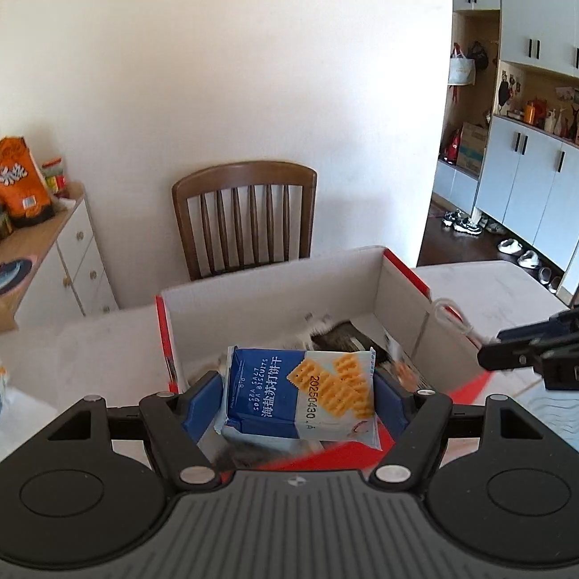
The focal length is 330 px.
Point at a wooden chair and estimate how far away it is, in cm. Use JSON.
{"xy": [246, 218], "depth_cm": 108.4}
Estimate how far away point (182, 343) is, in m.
0.37
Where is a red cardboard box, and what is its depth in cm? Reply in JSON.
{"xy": [273, 285], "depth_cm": 37.5}
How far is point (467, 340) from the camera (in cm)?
29.5
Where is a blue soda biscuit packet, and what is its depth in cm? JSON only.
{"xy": [299, 394], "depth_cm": 13.8}
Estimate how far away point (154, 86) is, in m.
0.75
